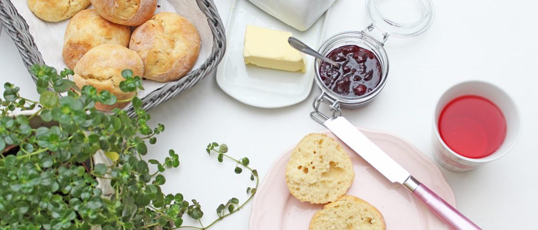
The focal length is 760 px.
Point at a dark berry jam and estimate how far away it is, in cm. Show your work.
Location: (351, 71)
Edges: (319, 72), (380, 70)
Apparent size = sqrt((380 - 319)^2 + (72 - 70)^2) = 61 px
Physical size ≈ 6.2 cm
Distance from the camera = focal length * physical size / apparent size = 760 * 6.2 / 61 = 77.2 cm
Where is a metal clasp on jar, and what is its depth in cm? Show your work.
Location: (328, 102)
Edges: (310, 116), (337, 100)
Apparent size = sqrt((337 - 310)^2 + (116 - 100)^2) = 31 px
Physical size ≈ 3.2 cm
Distance from the camera = focal length * physical size / apparent size = 760 * 3.2 / 31 = 78.5 cm
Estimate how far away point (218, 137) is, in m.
0.803
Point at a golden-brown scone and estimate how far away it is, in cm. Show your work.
Location: (166, 46)
Edges: (164, 12), (168, 81)
Apparent size = sqrt((168 - 164)^2 + (81 - 12)^2) = 69 px
Physical size ≈ 6.9 cm
Distance from the camera = focal length * physical size / apparent size = 760 * 6.9 / 69 = 76.0 cm
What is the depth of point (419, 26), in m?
0.809
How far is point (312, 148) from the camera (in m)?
0.756
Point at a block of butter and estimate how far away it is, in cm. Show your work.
Location: (271, 50)
Edges: (245, 37), (305, 65)
Apparent size = sqrt((305 - 245)^2 + (65 - 37)^2) = 66 px
Physical size ≈ 6.9 cm
Distance from the camera = focal length * physical size / apparent size = 760 * 6.9 / 66 = 79.5 cm
